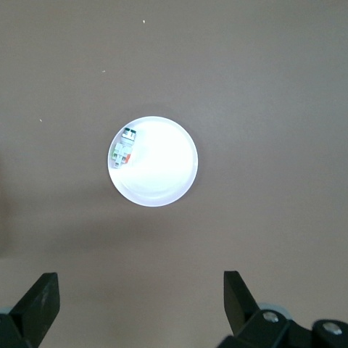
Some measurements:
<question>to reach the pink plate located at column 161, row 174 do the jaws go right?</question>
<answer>Yep</answer>
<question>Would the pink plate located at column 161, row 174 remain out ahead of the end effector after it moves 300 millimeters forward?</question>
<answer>Yep</answer>
